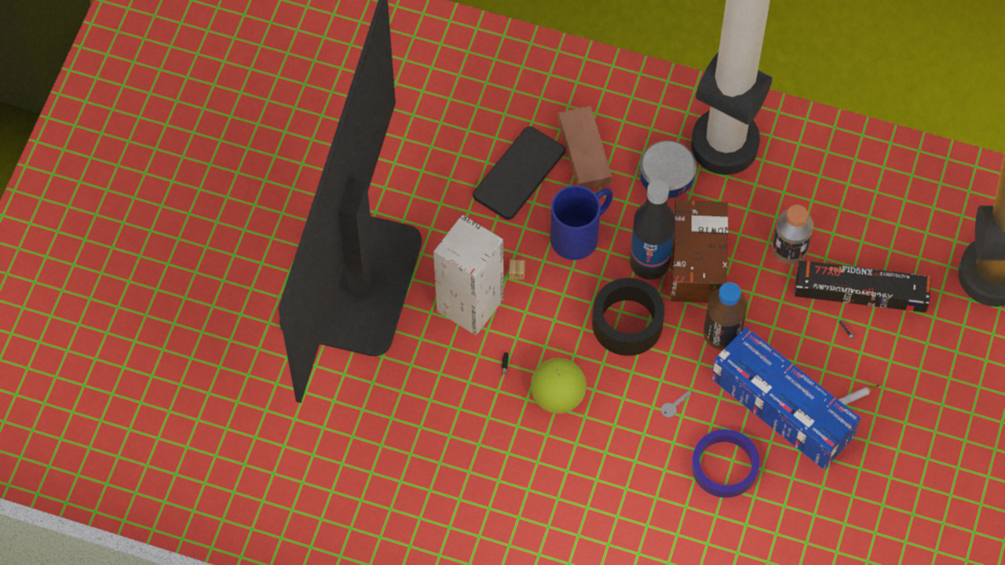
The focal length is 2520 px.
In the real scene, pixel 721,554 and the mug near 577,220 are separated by 56 centimeters, point to point.
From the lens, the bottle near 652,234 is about 362 centimeters away.
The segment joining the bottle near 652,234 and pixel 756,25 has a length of 35 centimeters.
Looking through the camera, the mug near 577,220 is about 378 centimeters away.
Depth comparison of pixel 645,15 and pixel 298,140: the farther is pixel 645,15.
